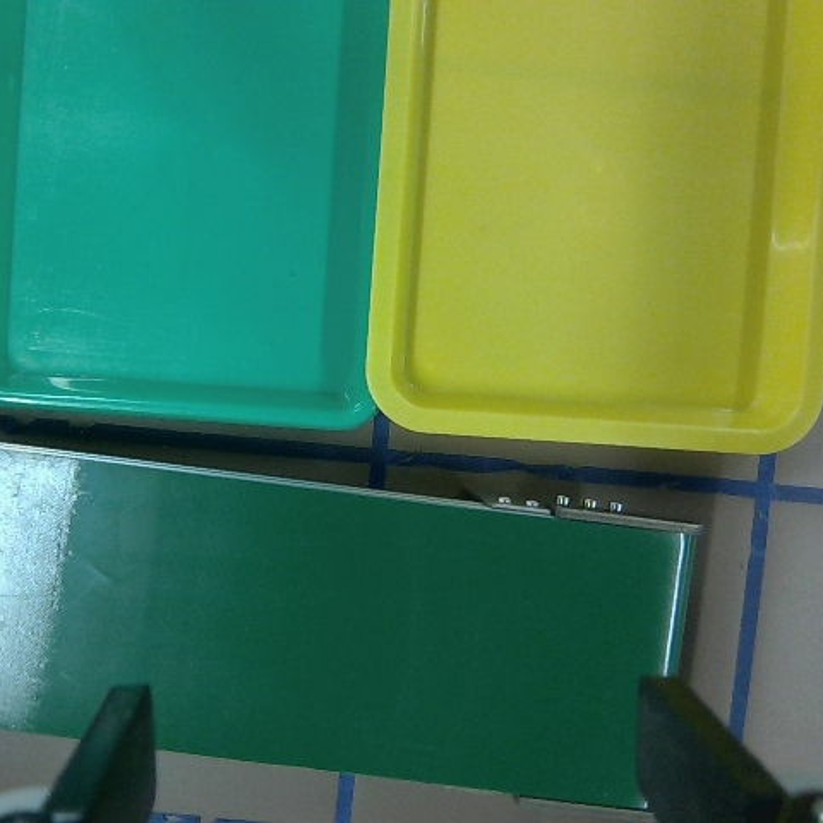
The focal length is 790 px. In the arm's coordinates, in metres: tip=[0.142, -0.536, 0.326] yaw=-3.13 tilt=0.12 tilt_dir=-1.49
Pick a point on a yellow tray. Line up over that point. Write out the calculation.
Yellow tray: at (607, 206)
Spot straight below the gripper: (361, 535)
Error right in the image ≈ 0.155 m
Error up in the image ≈ 0.188 m
Image right, in the arm's axes = (cos(yaw), sin(yaw)) = (cos(-3.13), sin(-3.13)) = (-1.000, -0.012)
Image up, in the arm's axes = (-sin(yaw), cos(yaw)) = (0.012, -1.000)
Move = error right * image right + error up * image up = 0.155 * (-1.000, -0.012) + 0.188 * (0.012, -1.000) = (-0.153, -0.190) m
Target = tip + move = (0.142, -0.536) + (-0.153, -0.190) = (-0.011, -0.726) m
Distance to move = sqrt((-0.153)^2 + (-0.190)^2) = 0.244 m
Lined up to begin with (within 0.02 m)? 0.244 >= 0.02, so no
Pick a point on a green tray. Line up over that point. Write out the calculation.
Green tray: at (168, 204)
Spot straight below the gripper: (361, 535)
Error right in the image ≈ -0.111 m
Error up in the image ≈ 0.194 m
Image right, in the arm's axes = (cos(yaw), sin(yaw)) = (cos(-3.13), sin(-3.13)) = (-1.000, -0.012)
Image up, in the arm's axes = (-sin(yaw), cos(yaw)) = (0.012, -1.000)
Move = error right * image right + error up * image up = -0.111 * (-1.000, -0.012) + 0.194 * (0.012, -1.000) = (0.113, -0.193) m
Target = tip + move = (0.142, -0.536) + (0.113, -0.193) = (0.255, -0.729) m
Distance to move = sqrt(0.113^2 + (-0.193)^2) = 0.224 m
Lined up to begin with (within 0.02 m)? 0.224 >= 0.02, so no
